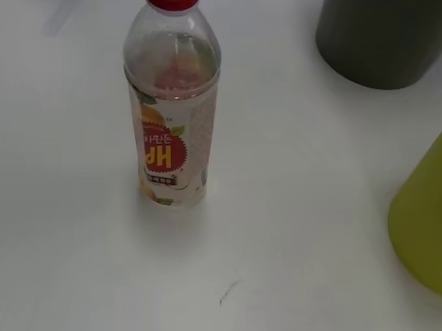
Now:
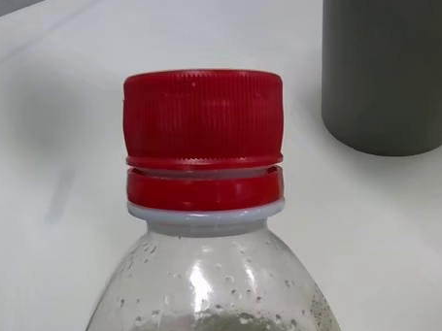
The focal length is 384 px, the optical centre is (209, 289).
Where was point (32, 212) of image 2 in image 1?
[33, 16]
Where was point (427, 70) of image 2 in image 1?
[403, 1]
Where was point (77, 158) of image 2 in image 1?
out of view
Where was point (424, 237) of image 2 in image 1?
[353, 148]
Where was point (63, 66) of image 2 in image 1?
out of view
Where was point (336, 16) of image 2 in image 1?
out of view
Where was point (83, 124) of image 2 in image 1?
out of view
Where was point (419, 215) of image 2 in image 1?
[357, 132]
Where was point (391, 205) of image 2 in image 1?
[339, 117]
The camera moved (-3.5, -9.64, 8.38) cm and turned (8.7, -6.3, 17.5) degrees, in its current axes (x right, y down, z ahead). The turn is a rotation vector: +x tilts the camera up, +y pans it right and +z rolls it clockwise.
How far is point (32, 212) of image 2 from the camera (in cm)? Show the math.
Match in image 1: (33, 16)
Lens distortion: too large to triangulate
Estimated depth: about 42.9 cm
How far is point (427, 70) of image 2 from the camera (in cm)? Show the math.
Match in image 1: (403, 1)
Lens distortion: too large to triangulate
Estimated depth: about 31.6 cm
